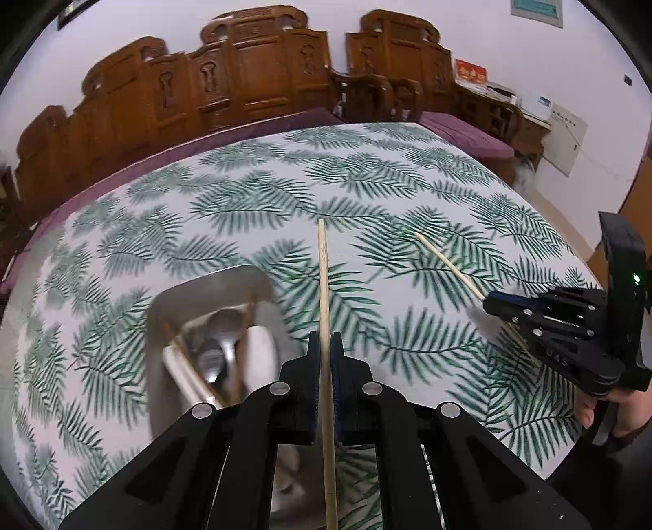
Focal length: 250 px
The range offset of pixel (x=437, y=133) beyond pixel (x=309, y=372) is 27.9 inches.
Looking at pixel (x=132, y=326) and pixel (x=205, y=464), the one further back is pixel (x=132, y=326).
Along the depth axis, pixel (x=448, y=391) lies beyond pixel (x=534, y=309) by 1.2 inches.
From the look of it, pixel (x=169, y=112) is 32.7 inches from the camera.
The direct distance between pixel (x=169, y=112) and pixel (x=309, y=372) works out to 52.5 inches.
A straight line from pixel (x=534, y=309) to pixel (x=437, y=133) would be 35.9 inches long.
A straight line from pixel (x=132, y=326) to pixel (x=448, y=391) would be 13.5 inches long.
